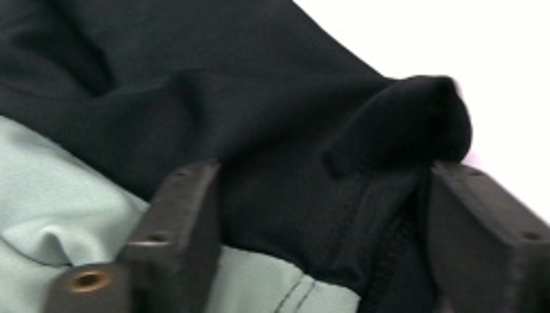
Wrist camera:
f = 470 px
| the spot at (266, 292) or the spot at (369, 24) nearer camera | the spot at (266, 292) |
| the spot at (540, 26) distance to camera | 141 millimetres |
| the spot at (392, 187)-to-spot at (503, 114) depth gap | 29 millimetres |
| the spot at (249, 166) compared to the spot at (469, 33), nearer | the spot at (249, 166) |
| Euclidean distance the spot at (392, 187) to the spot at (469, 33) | 71 millimetres |
